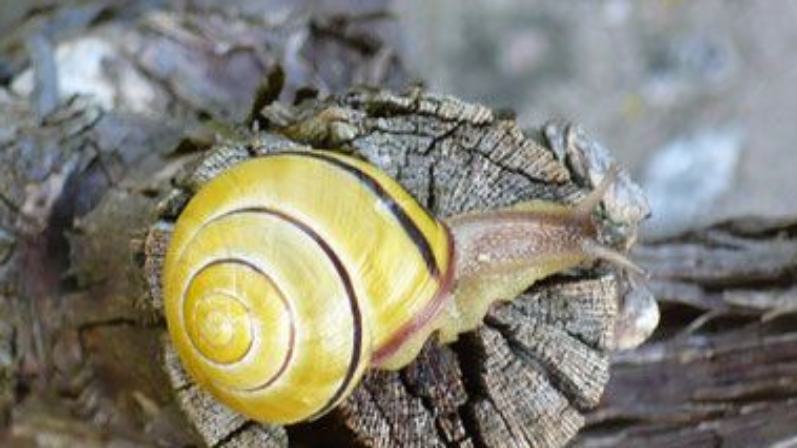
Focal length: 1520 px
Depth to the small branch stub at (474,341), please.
Approx. 11.0 cm.
